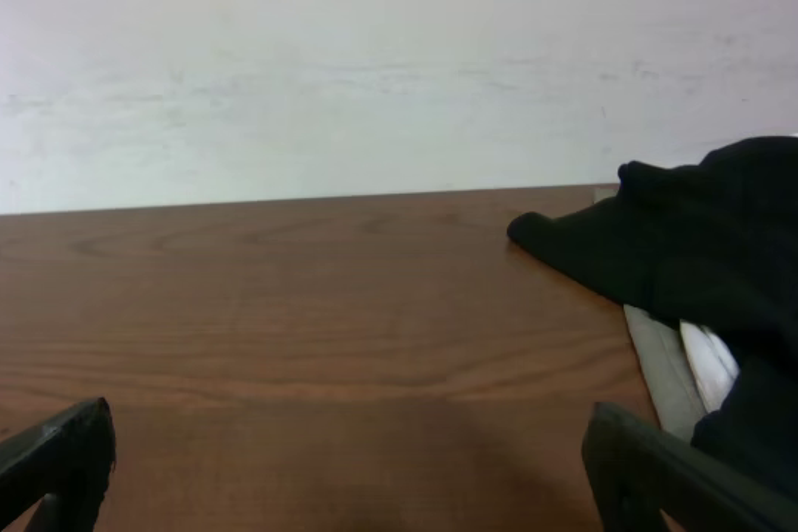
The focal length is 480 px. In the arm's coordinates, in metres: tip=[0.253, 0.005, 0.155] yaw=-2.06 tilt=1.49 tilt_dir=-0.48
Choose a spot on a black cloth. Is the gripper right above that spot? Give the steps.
Black cloth: pixel (698, 249)
Where the gripper would land: below the picture
Offset right in the picture ≈ 0.272 m
Offset up in the picture ≈ 0.281 m
Picture right, in the arm's axes = (cos(yaw), sin(yaw)) = (cos(-2.06), sin(-2.06)) = (-0.470, -0.883)
Picture up, in the arm's axes = (-sin(yaw), cos(yaw)) = (0.883, -0.470)
Move = offset right × picture right + offset up × picture up = 0.272 × (-0.470, -0.883) + 0.281 × (0.883, -0.470) = (0.120, -0.372) m
Goal = tip + move = (0.253, 0.005) + (0.120, -0.372) = (0.373, -0.367) m
Distance to move = √(0.120² + (-0.372)²) = 0.391 m
Lined up (within 0.02 m)? 0.391 ≥ 0.02, so no
